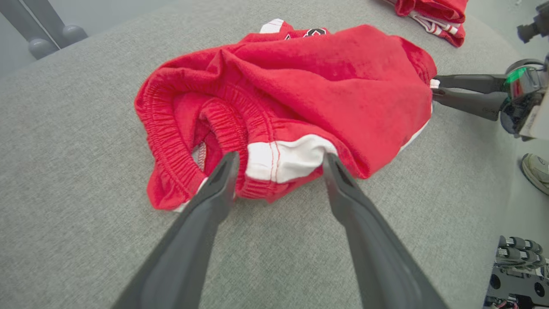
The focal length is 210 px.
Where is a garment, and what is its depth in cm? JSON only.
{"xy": [283, 97], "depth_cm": 12.5}
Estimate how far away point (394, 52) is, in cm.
19.7
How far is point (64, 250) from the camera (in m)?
0.123
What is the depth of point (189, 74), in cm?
13.7
